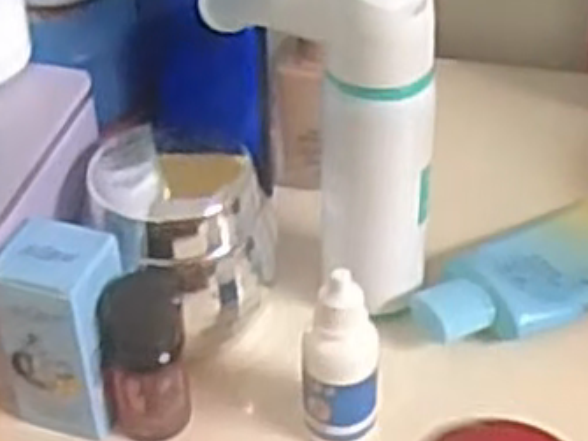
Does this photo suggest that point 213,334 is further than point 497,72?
No

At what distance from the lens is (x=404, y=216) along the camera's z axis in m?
0.44

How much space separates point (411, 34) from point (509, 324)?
0.383ft

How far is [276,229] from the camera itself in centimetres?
44.8

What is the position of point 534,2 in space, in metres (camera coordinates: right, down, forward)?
(0.115, -0.104, 0.582)

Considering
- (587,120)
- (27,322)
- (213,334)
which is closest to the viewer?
(27,322)

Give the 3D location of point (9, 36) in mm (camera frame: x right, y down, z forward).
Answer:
(-101, -65, 438)

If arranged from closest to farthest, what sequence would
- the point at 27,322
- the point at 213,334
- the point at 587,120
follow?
1. the point at 27,322
2. the point at 213,334
3. the point at 587,120

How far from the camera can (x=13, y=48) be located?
0.44 metres

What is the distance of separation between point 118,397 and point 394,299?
109mm

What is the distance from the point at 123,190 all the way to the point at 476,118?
18.4cm

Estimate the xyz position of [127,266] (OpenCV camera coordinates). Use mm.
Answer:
(-56, 15, 414)

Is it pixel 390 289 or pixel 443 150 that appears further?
pixel 443 150

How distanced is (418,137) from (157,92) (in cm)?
12.2

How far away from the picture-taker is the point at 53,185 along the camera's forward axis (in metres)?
0.43

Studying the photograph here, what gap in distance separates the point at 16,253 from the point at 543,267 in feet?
0.66

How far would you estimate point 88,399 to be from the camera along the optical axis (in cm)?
41.0

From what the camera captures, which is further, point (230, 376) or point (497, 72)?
point (497, 72)

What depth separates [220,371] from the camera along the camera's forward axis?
1.484ft

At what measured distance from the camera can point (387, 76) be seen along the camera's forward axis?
399mm

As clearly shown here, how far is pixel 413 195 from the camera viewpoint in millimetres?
435

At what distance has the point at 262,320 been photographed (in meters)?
0.46

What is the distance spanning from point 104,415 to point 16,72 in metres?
0.13
